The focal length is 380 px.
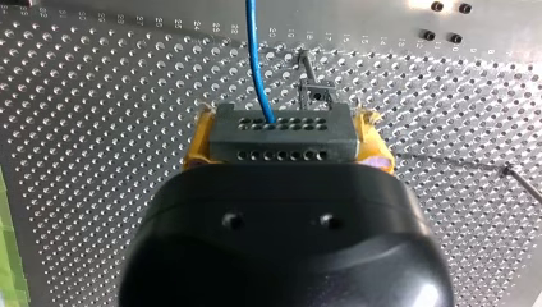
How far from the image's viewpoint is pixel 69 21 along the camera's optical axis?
1.328 feet

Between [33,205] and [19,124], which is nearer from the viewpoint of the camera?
[19,124]

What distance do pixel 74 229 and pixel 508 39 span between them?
23.34 inches

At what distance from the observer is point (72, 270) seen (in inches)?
22.81

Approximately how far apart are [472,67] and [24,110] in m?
0.52

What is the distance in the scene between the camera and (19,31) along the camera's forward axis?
40.9cm

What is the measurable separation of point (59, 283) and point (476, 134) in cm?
62.9

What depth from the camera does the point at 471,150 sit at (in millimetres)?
480

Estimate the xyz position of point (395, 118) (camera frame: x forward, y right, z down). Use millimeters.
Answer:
(459, 150, -47)

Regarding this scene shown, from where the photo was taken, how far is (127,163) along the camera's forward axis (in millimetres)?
490

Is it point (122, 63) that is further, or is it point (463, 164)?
point (463, 164)

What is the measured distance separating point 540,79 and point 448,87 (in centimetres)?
10.4

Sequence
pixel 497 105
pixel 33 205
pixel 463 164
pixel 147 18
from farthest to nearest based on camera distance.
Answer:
1. pixel 33 205
2. pixel 463 164
3. pixel 497 105
4. pixel 147 18

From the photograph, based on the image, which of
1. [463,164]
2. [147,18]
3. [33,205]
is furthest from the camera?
[33,205]

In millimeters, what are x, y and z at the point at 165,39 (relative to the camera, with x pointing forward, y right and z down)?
(414, -113, -128)

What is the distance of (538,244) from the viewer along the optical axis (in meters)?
0.56

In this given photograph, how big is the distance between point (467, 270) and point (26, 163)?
2.086 ft

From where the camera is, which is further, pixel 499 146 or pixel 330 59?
pixel 499 146

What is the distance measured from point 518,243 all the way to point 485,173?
0.14m

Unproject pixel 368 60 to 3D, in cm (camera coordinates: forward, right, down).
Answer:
(42.5, 10.9, -10.7)

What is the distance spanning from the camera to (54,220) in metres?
0.53

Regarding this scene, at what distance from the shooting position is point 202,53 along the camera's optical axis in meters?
0.42

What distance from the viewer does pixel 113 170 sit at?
494 mm
